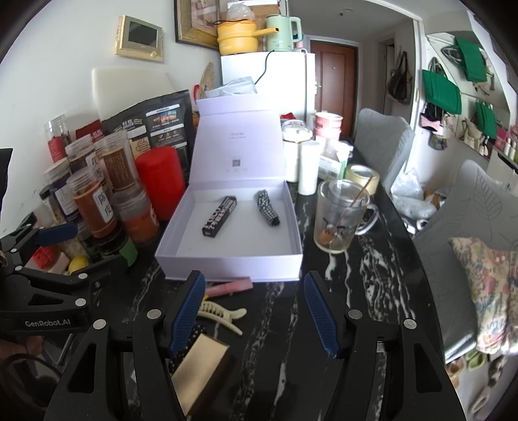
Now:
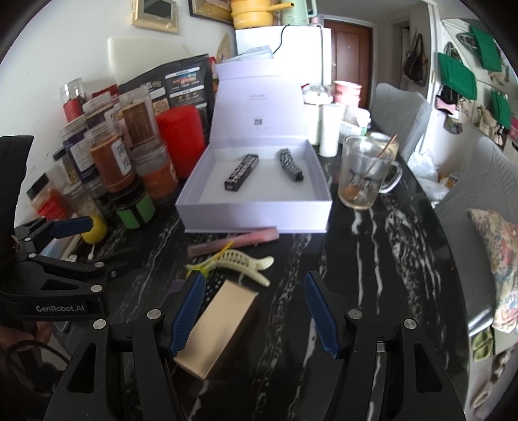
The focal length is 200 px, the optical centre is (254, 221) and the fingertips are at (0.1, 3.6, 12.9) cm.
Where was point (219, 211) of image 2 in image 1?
[195, 263]
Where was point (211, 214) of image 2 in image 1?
[188, 264]
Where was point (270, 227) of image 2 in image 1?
[244, 278]
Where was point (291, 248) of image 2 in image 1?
[264, 297]
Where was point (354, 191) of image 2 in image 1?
[329, 237]
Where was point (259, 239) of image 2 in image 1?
[234, 289]
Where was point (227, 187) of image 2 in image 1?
[204, 233]
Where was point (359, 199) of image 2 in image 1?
[335, 242]
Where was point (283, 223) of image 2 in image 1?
[257, 274]
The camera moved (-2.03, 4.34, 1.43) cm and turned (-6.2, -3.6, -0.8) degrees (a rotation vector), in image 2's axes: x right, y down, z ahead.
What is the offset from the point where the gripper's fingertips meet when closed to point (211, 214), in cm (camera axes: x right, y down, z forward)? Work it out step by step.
Same point in image 1: (188, 264)
Lens distortion: too large to triangulate
Depth ≈ 27.6 cm
Right of the camera ≈ -6.1 cm
Down from the camera ≈ -1.0 cm
From the fingertips = (right, down, depth) - fingertips = (-6.1, -1.0, 27.6) - (0.1, 3.6, 12.9) = (-6.2, -4.6, 14.7) cm
Between the fingers? no
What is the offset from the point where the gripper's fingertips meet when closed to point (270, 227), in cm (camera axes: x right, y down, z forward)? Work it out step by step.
Same point in image 1: (244, 278)
Lens distortion: small
With the camera's turn undone = (244, 278) rotated by (6.2, 3.6, 0.8) degrees = (256, 255)
Disparity in y = 255 - 227 = 28 px
Pixels from centre = 255 - 221 = 34 px
Depth = (focal length * move down - pixels from centre * move ahead) / disparity = (200 * 4.34 - 34 * 1.43) / 28 = (868 - 48.62) / 28 = 819.38 / 28 = 29.3 cm
Right of the camera = (x - centre x) * depth / focal length = (270 - 254) * 29.3 / 200 = 2.3 cm
Down from the camera = (y - centre y) * depth / focal length = (227 - 221) * 29.3 / 200 = 0.9 cm
From the fingertips = (right, down, depth) - fingertips = (2.3, 0.9, 29.3) - (0.1, 3.6, 12.9) = (2.2, -2.7, 16.4) cm
Between the fingers? no
